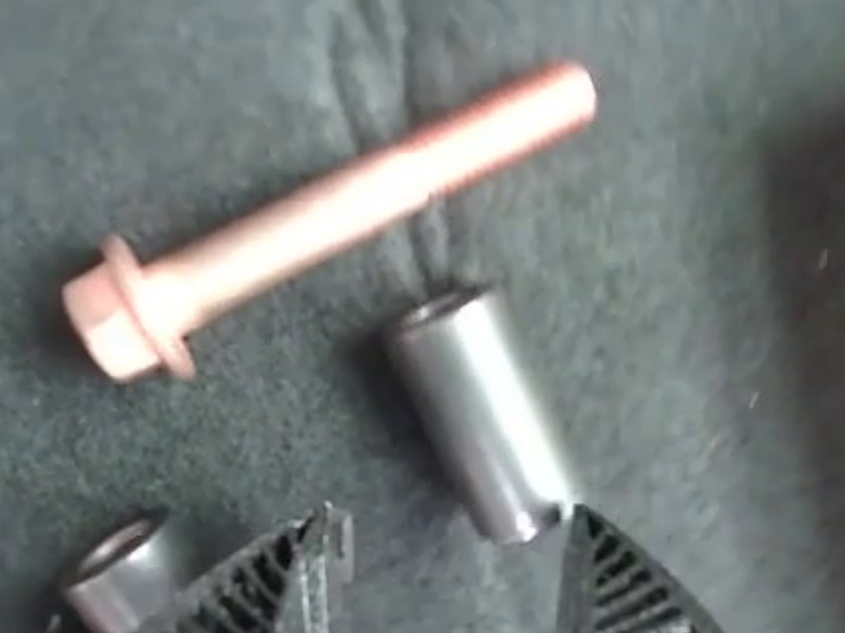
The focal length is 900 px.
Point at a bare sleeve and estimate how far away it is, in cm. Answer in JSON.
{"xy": [481, 411], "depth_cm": 12.2}
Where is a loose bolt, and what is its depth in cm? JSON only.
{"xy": [327, 219], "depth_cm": 11.4}
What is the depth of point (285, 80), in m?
0.116
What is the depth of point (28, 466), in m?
0.123
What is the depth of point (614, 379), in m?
0.134
